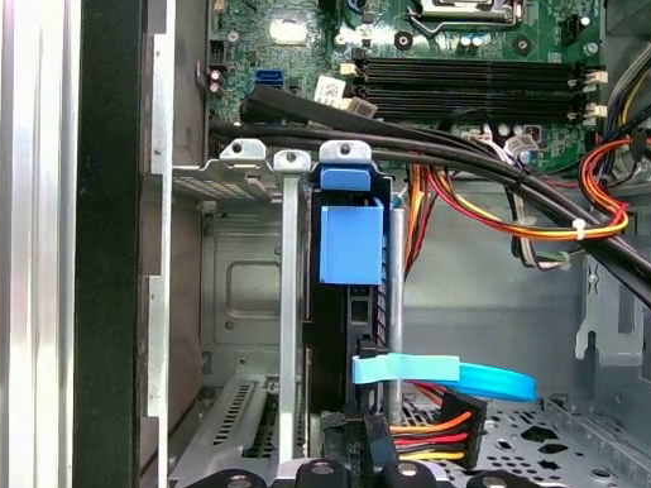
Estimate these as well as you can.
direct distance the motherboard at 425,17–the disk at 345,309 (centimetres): 21.7
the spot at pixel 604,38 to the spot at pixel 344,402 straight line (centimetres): 29.7
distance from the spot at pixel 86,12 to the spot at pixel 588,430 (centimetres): 29.5
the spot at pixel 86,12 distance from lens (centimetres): 14.8
